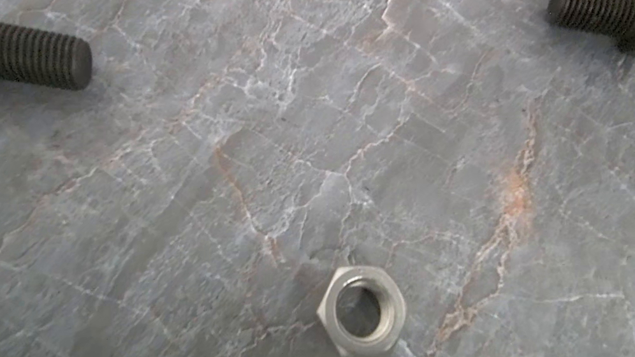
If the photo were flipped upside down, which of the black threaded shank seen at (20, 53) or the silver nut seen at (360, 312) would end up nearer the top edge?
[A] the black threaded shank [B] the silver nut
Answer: B
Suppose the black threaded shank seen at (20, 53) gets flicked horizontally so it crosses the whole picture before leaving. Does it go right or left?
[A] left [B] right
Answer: B
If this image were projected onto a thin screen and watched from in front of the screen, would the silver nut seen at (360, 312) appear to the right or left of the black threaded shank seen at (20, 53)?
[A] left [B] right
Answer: B
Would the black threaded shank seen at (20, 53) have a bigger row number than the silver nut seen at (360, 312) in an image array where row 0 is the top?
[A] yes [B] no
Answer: B
